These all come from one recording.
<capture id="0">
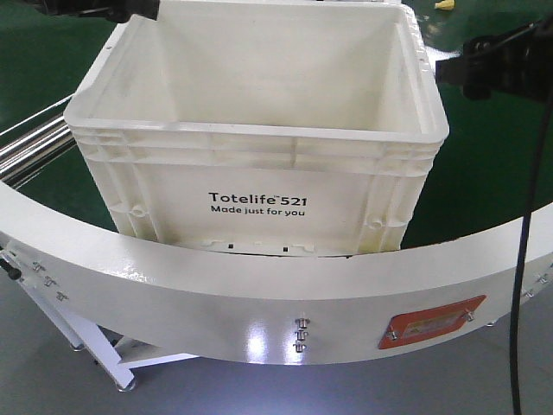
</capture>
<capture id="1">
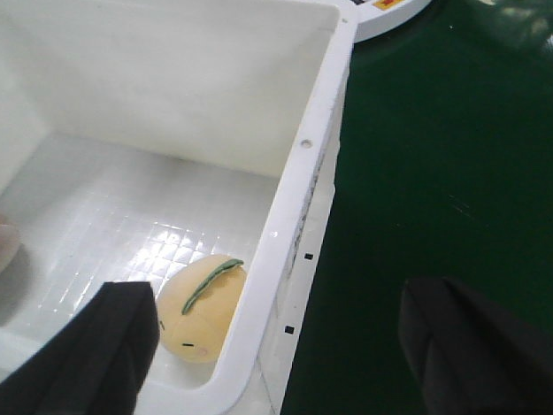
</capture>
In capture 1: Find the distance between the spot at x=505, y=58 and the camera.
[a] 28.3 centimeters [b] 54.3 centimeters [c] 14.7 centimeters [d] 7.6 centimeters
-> b
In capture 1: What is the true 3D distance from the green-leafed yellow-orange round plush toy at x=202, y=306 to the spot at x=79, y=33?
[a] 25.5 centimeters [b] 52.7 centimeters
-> a
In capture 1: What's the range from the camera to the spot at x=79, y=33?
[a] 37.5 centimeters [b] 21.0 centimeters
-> a
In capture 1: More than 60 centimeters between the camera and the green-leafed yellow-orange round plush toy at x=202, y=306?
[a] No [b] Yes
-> a
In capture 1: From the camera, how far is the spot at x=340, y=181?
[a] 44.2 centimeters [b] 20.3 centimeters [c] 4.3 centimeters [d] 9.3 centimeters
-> a
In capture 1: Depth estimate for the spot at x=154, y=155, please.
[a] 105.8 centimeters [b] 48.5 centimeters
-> b
